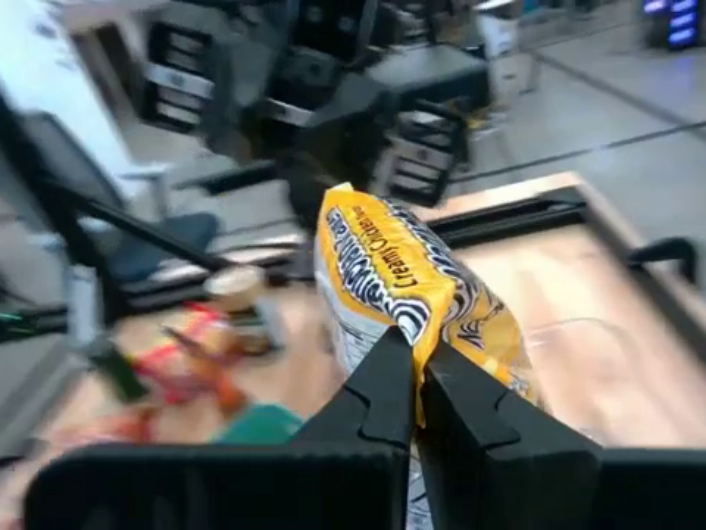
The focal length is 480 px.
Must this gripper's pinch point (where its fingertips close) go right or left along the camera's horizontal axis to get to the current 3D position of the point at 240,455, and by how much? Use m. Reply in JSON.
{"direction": "left", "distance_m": 0.022}

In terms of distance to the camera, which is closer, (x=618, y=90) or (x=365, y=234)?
(x=365, y=234)

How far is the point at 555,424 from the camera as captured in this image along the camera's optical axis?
6.2 centimetres

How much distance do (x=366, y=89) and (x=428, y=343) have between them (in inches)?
7.57

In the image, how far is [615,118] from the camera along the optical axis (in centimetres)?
313.3

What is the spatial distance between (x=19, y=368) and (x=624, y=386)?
2.814 meters

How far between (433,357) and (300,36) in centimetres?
24.0

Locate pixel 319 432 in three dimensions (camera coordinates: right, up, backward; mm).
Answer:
(-4, -21, -61)

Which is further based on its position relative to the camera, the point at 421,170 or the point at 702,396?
the point at 702,396

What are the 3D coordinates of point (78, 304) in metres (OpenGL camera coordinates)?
(-0.407, -0.058, -0.717)

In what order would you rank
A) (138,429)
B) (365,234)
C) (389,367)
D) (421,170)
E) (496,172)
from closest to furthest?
(389,367) → (365,234) → (421,170) → (138,429) → (496,172)

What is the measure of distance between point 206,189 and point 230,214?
86.09 inches

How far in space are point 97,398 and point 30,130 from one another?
0.374 meters

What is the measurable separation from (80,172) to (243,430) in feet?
6.013

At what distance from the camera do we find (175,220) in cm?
208.8

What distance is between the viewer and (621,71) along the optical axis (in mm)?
3985

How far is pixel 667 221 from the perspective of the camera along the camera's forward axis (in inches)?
80.46

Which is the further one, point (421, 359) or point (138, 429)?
point (138, 429)

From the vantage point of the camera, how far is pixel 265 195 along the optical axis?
3450 mm

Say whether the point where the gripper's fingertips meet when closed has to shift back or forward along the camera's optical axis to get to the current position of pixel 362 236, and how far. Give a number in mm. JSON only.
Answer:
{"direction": "forward", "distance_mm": 25}

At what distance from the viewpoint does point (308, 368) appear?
0.559m

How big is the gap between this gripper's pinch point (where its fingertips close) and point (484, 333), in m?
0.021

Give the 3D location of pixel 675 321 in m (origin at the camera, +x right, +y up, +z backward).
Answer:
(0.313, -0.055, -0.449)

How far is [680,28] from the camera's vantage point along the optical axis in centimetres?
383.7

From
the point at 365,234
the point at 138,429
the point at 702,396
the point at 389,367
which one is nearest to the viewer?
the point at 389,367

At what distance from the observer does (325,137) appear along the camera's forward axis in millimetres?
224

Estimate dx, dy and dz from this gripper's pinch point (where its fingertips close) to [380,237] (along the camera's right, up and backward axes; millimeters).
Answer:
(-7, 26, -21)
